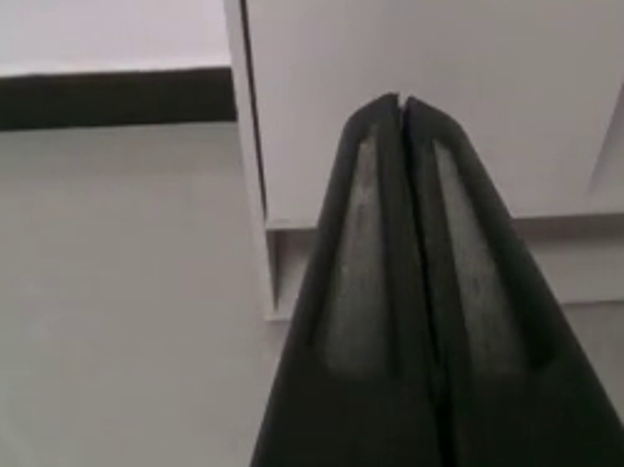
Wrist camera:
Give the depth of the spot at pixel (533, 68) relative to the camera. Measure in centimeters.
Answer:
About 42.2 centimeters.
Is distance camera to the spot at pixel (257, 209) smaller than 70 centimeters? (Y/N)
Answer:
Y.
Find the distance between the spot at pixel (48, 75) and the camera. Measure in centimeters.
Answer:
66.7 centimeters, roughly.
